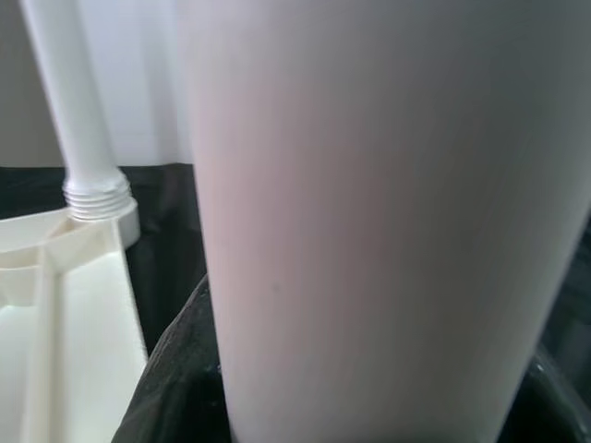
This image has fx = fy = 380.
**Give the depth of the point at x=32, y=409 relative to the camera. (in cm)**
20.9cm.

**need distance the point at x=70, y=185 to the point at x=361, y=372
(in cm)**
35.9cm.

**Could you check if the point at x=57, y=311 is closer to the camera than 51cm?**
Yes.

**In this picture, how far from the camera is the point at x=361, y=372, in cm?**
5.4cm.

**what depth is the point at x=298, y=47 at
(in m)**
0.042m.

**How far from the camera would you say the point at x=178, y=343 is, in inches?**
2.4in.

